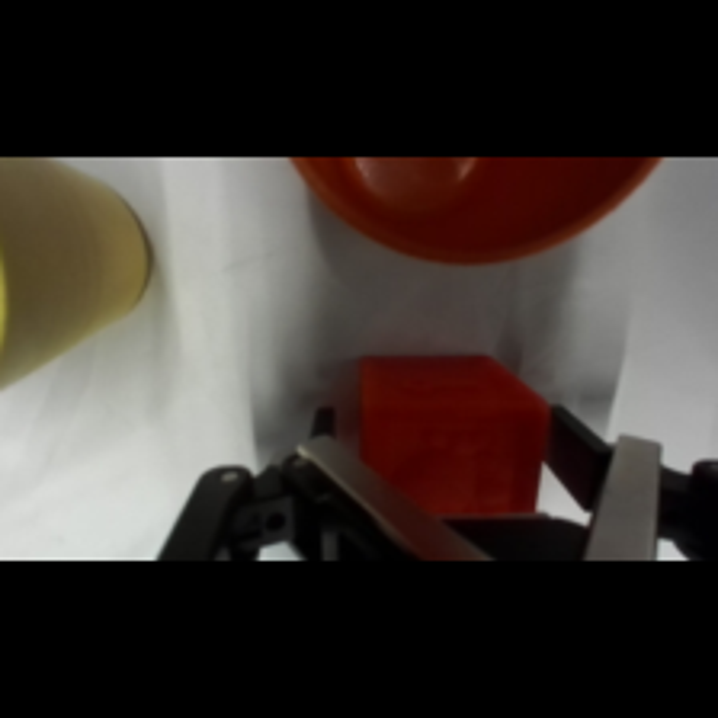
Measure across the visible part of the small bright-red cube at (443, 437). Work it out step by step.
True size ~ 5.7 cm
Endpoints: (363, 437), (546, 437)
Size in the image = 546 - 363 = 183 px
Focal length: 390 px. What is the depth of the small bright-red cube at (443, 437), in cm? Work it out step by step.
Distance from the camera = focal length * true size / size in the image = 390 * 5.7 / 183 = 12.1 cm
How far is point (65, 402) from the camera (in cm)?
16.2
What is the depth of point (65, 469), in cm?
17.0
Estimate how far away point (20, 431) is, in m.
0.165
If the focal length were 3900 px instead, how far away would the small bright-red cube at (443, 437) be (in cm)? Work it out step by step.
Distance from the camera = focal length * true size / size in the image = 3900 * 5.7 / 183 = 121.5 cm
